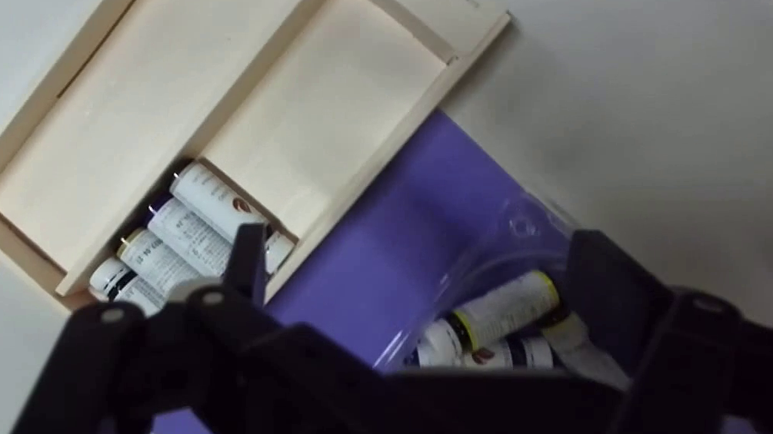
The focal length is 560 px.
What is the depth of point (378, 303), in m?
0.332
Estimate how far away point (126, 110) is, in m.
0.338
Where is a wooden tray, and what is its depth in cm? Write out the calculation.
Position in the image: (288, 28)
Opposite edges: (99, 4), (346, 211)
Size in the image = sqrt((346 - 99)**2 + (211 - 4)**2) = 322 px
Physical size ~ 18.2 cm
Distance = focal length * physical size / size in the image = 560 * 18.2 / 322 = 31.7 cm
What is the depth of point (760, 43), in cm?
31.8
